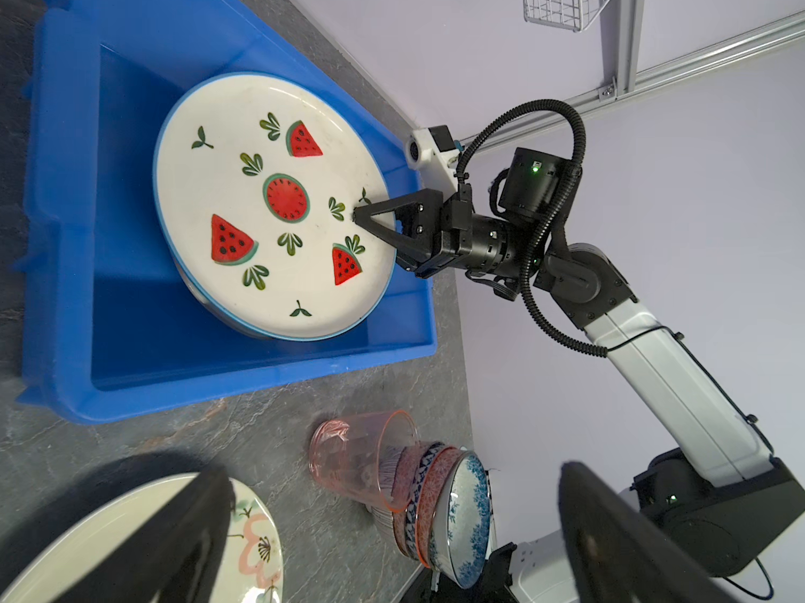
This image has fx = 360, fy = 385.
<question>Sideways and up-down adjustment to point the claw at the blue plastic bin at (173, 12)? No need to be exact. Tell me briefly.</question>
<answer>Roughly 142 mm left and 131 mm up.</answer>
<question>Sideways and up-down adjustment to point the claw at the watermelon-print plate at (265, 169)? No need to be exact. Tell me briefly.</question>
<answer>Roughly 99 mm left and 30 mm up.</answer>
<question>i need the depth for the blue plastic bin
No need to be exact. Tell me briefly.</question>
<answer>Looks like 245 mm.</answer>
